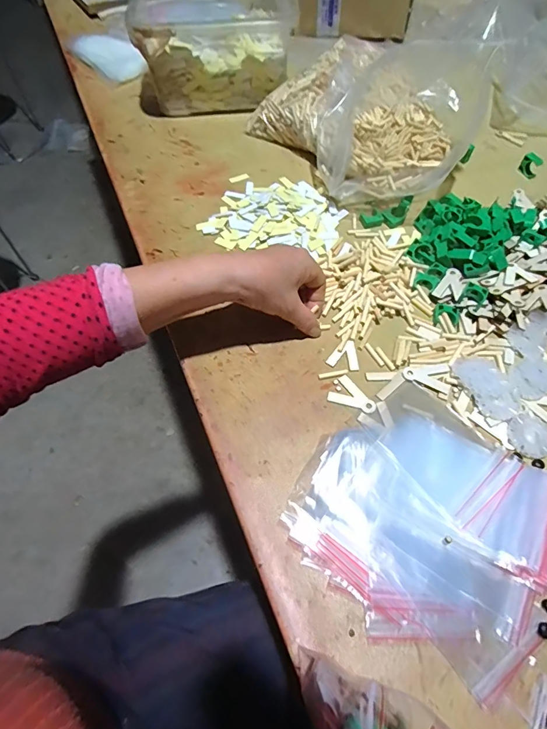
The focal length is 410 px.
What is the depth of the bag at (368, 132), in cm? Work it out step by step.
Opposite edges: (248, 120), (482, 120)
Actual size: about 31.4 cm
Size in the image = 482 - 248 = 234 px
Distance = focal length * actual size / size in the image = 410 * 31.4 / 234 = 55.0 cm
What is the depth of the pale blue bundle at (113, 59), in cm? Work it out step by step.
Opposite edges: (81, 35), (141, 75)
Actual size: about 12.6 cm
Size in the image = sqrt((141 - 81)^2 + (75 - 35)^2) = 72 px
Distance = focal length * actual size / size in the image = 410 * 12.6 / 72 = 71.8 cm
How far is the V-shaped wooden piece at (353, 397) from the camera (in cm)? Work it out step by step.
Opposite edges: (328, 393), (376, 408)
Actual size: about 4.8 cm
Size in the image = sqrt((376 - 328)^2 + (408 - 393)^2) = 50 px
Distance = focal length * actual size / size in the image = 410 * 4.8 / 50 = 39.4 cm
